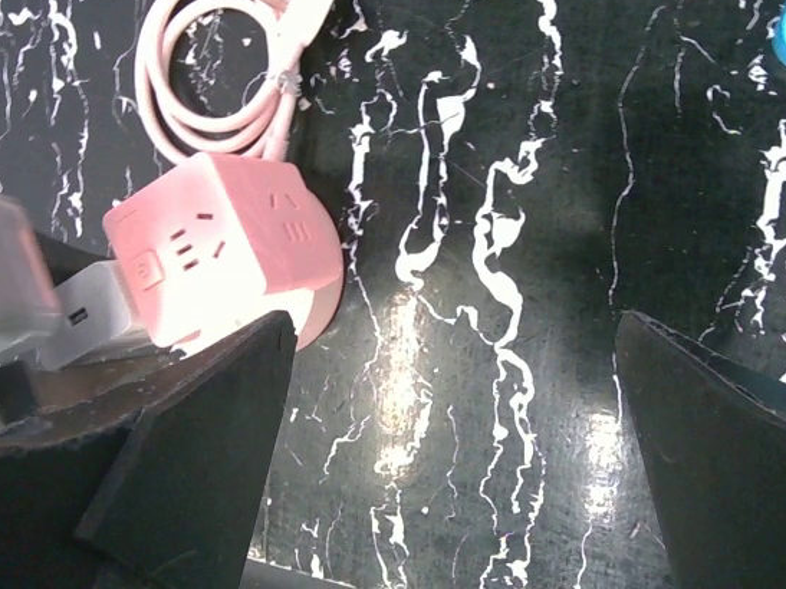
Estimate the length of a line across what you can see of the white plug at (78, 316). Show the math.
Real size ≈ 3.4 cm
Edges: (65, 284), (96, 359)
Apparent size = √((96 − 65)² + (359 − 284)²) = 81 px
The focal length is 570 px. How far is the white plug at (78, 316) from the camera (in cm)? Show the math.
Distance from the camera = focal length × real size / apparent size = 570 × 3.4 / 81 = 23.9 cm
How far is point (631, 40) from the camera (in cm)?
24.5
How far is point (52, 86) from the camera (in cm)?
33.6
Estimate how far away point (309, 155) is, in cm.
29.2
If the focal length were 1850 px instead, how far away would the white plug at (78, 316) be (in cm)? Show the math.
Distance from the camera = focal length × real size / apparent size = 1850 × 3.4 / 81 = 77.7 cm
